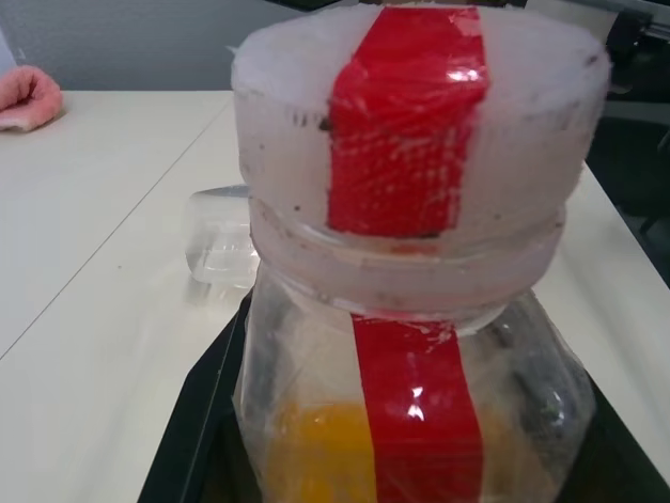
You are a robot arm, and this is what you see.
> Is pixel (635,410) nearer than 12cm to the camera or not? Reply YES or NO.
NO.
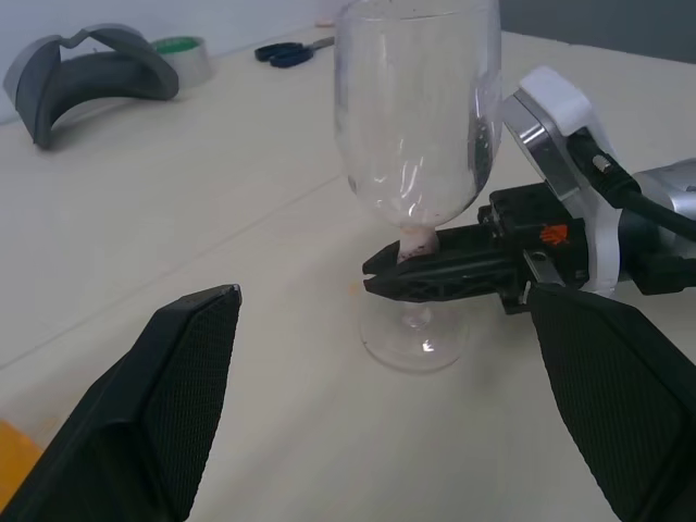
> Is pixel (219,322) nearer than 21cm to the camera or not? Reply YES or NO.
YES.
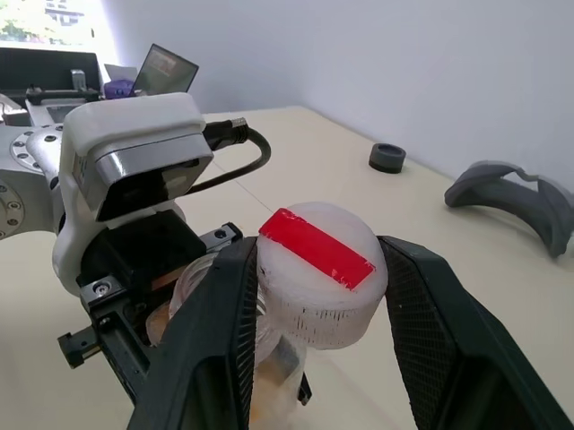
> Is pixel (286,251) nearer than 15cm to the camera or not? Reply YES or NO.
YES.
